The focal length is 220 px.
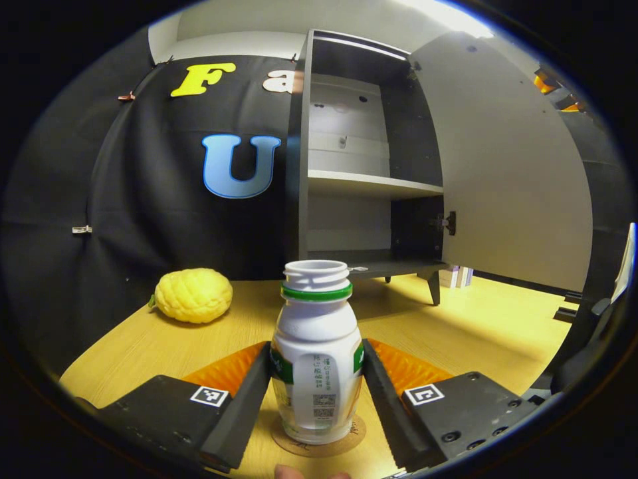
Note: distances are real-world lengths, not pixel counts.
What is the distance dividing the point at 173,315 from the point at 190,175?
576mm

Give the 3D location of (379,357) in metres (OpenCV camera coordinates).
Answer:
(0.036, 0.078, 0.104)

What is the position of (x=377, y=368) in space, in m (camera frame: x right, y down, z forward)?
(0.032, 0.078, 0.092)

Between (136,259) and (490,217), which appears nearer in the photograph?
(490,217)

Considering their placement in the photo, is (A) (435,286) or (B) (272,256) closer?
(A) (435,286)

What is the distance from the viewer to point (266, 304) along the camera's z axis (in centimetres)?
52.7

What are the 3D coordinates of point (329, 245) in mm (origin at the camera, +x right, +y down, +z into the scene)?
(34, 23, 664)

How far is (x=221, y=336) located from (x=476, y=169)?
0.66 meters

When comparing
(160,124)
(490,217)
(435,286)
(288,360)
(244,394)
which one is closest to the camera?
(244,394)

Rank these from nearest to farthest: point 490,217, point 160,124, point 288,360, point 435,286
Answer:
point 288,360
point 490,217
point 435,286
point 160,124

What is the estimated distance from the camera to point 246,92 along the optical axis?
0.70 meters

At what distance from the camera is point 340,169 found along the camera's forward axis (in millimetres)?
660

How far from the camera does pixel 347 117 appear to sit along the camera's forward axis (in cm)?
66.0

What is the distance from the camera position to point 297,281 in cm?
10.3

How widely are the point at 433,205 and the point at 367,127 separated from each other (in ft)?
1.43

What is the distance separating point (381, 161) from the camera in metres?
0.70

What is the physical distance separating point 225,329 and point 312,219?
423 mm

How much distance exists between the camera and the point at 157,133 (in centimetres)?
57.8

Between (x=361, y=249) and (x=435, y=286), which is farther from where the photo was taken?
(x=361, y=249)

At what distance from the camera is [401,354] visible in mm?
103

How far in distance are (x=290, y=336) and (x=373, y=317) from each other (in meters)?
0.41

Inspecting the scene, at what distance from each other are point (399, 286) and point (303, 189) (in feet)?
1.74

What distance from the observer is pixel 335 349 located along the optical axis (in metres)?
0.10
